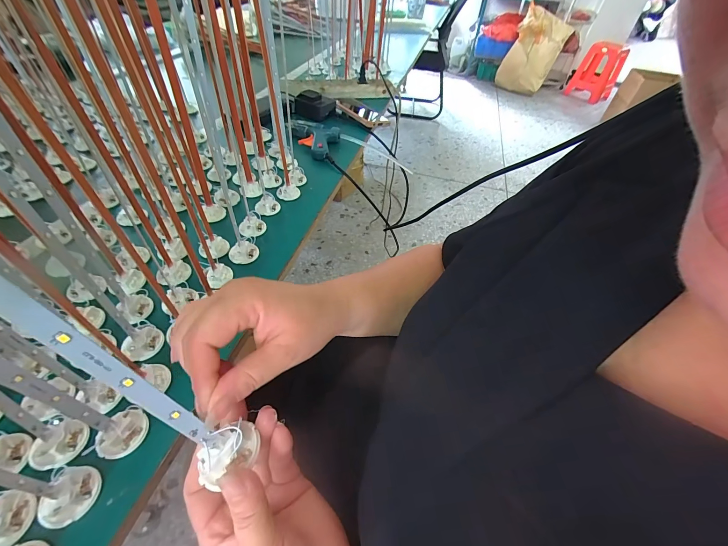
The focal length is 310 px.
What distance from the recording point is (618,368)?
139mm

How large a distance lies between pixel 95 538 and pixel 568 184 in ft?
1.39

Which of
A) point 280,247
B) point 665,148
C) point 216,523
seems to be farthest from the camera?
point 280,247

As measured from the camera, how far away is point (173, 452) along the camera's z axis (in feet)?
0.92

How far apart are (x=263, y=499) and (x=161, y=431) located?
16.4cm

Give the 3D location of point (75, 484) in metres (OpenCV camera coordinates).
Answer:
(-0.224, 0.165, 0.242)

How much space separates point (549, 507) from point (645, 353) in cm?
7.6

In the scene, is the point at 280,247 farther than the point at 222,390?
Yes

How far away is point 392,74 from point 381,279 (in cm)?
101.9

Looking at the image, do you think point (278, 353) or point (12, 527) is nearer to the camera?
point (278, 353)

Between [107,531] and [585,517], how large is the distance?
320mm

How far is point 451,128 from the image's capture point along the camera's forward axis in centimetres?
252.4

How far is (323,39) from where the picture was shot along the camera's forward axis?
1329 mm

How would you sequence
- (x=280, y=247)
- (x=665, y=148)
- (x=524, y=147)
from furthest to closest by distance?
(x=524, y=147) > (x=280, y=247) > (x=665, y=148)

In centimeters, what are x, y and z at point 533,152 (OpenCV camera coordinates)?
(126.7, -90.6, 232.8)

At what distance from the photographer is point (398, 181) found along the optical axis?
1.79m

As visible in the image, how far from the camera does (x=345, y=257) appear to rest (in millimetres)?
1452

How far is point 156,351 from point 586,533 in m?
0.37

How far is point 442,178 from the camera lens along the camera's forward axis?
6.599 ft

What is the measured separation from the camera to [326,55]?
1078mm

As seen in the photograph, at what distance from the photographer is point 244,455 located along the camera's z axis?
0.628ft

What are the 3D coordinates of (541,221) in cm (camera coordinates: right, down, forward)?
(11.7, -3.4, 20.5)

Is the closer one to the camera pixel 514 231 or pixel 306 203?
pixel 514 231
